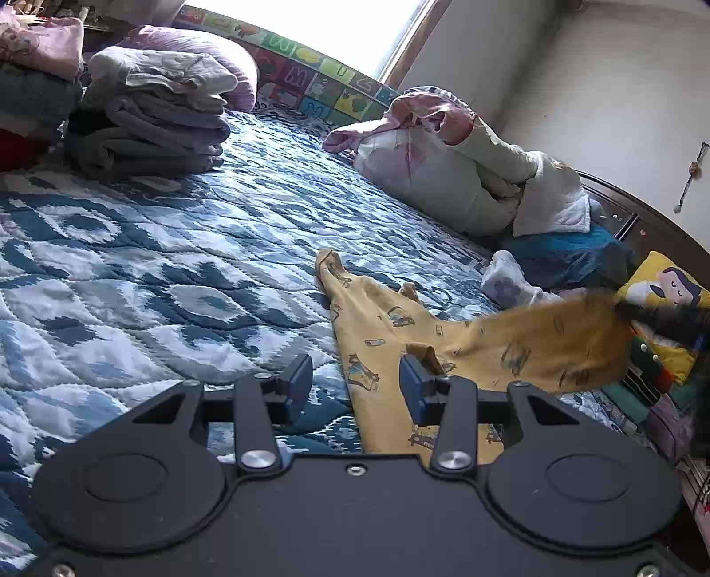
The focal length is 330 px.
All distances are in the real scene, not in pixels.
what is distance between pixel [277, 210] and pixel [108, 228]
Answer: approximately 249 mm
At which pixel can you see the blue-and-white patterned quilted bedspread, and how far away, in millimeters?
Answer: [177, 275], 229 mm
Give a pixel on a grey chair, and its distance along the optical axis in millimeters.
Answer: no grey chair in this image
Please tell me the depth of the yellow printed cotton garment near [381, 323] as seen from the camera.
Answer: approximately 310 mm
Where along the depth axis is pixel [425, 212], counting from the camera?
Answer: approximately 1035 mm
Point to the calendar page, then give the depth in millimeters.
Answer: not in this picture
